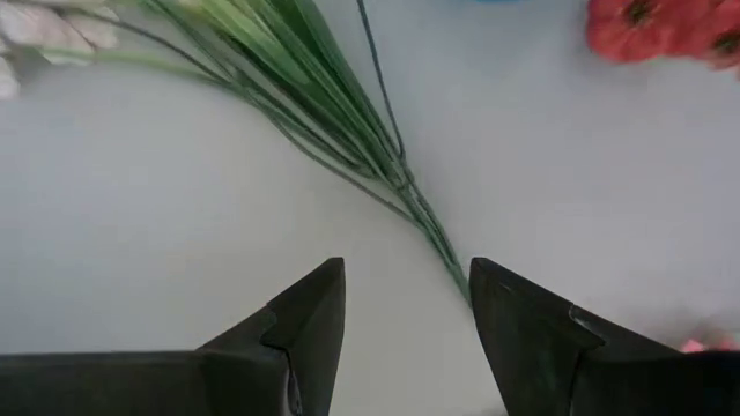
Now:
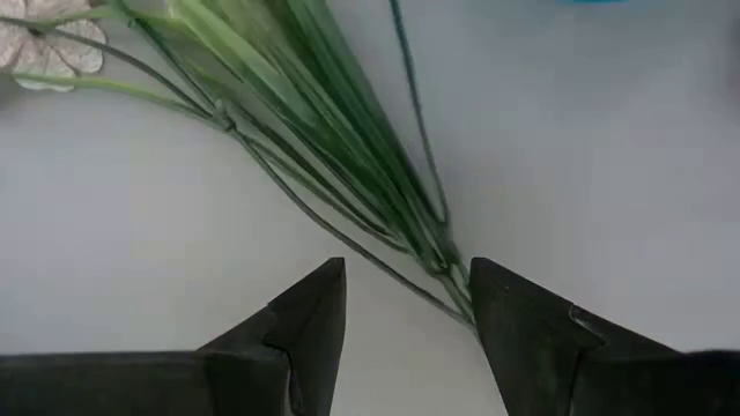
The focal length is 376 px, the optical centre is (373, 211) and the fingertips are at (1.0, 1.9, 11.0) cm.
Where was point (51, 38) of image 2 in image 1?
[72, 19]
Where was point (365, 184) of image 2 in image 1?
[345, 125]
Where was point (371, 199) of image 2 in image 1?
[351, 139]
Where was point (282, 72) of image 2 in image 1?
[280, 43]
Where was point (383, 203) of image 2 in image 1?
[359, 142]
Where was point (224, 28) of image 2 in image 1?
[233, 9]
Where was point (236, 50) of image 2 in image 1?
[243, 27]
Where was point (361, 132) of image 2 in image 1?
[340, 84]
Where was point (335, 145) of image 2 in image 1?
[322, 96]
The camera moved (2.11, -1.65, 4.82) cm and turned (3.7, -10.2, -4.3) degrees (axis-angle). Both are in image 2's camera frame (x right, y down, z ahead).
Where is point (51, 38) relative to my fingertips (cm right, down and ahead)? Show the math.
In image 1: (72, 19)
Lens distortion: small
With the camera's turn undone = (72, 19) rotated by (-3.7, 10.2, 4.3) degrees = (187, 51)
Parallax in x = 187 − 51 = 136 px
Pixels from centre = 187 − 373 = -186 px
Depth = (focal length × move right − pixels from centre × move ahead) ÷ parallax = (376 × 2.11 − (-186) × 4.82) ÷ 136 = (793.36 − (-896.52)) ÷ 136 = 1689.88 ÷ 136 = 12.4 cm
Right of the camera ≈ -10.8 cm
Down from the camera ≈ -5.8 cm
Offset = (right, down, depth) − fingertips = (-10.8, -5.8, 12.4) − (1.0, 1.9, 11.0) = (-11.8, -7.7, 1.4) cm
If I closed now, would that point be between the fingertips? no
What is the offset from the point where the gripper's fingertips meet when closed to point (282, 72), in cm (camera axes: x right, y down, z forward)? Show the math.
In image 1: (280, 43)
Lens distortion: small
With the camera's turn undone = (280, 43) rotated by (-3.7, 10.2, 4.3) degrees = (361, 71)
Parallax in x = 361 − 282 = 79 px
Pixels from centre = 361 − 373 = -12 px
Depth = (focal length × move right − pixels from centre × move ahead) ÷ parallax = (376 × 2.11 − (-12) × 4.82) ÷ 79 = (793.36 − (-57.84)) ÷ 79 = 851.2 ÷ 79 = 10.8 cm
Right of the camera = (x − centre x) × depth ÷ focal length = (282 − 373) × 10.8 ÷ 376 = -2.6 cm
Down from the camera = (y − centre y) × depth ÷ focal length = (72 − 211) × 10.8 ÷ 376 = -4.0 cm
Offset = (right, down, depth) − fingertips = (-2.6, -4.0, 10.8) − (1.0, 1.9, 11.0) = (-3.6, -5.9, -0.2) cm
If I closed now, would that point be between the fingertips? no
